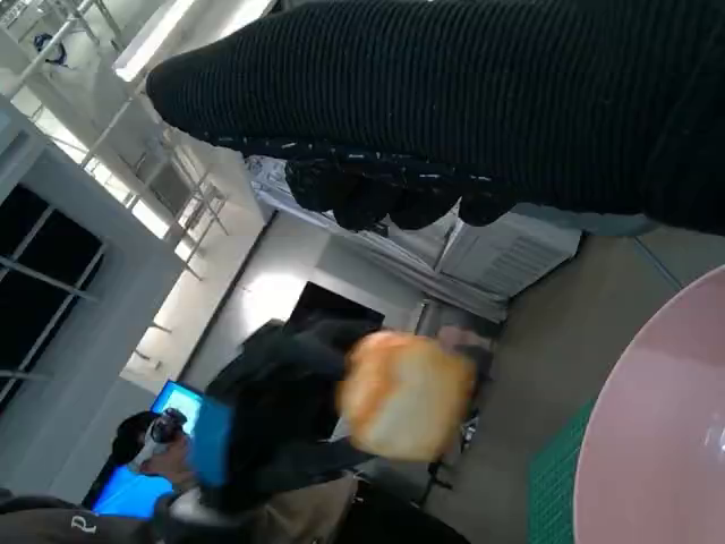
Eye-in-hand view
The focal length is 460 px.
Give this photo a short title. Robot's view inside a lab
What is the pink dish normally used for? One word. Serving
camera to the spot at pixel (306, 433) distance pls 23.5 centimetres
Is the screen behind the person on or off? Switched on
Along the optical axis, what's the offset from the glove located at (476, 103) to the roll located at (406, 391)? 9.6 centimetres
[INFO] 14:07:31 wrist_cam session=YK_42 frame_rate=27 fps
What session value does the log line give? The session value is YK_42.
